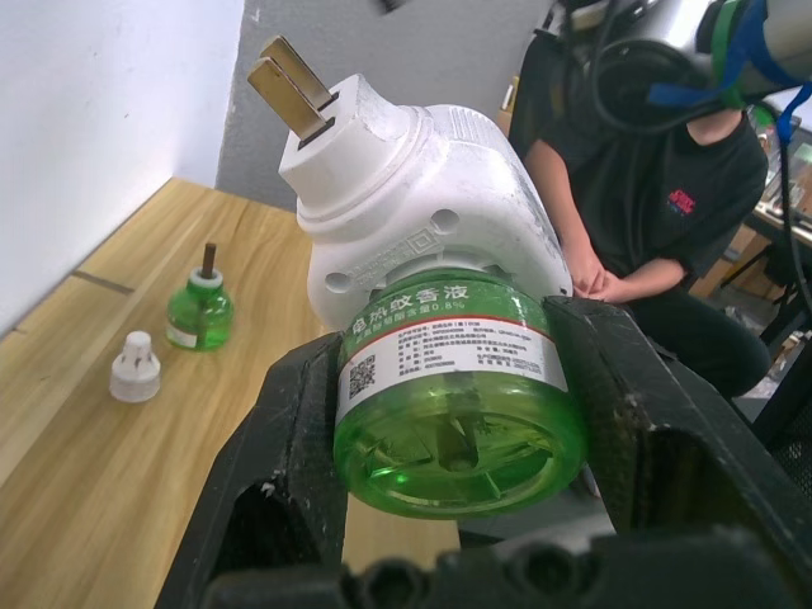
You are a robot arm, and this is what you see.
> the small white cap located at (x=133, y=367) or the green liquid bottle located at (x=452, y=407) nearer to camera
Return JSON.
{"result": "green liquid bottle"}
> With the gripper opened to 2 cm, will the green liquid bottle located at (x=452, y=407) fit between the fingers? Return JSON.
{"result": false}
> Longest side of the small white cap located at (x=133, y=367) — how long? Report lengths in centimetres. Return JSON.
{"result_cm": 4.1}
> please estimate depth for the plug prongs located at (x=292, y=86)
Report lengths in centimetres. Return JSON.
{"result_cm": 10.0}
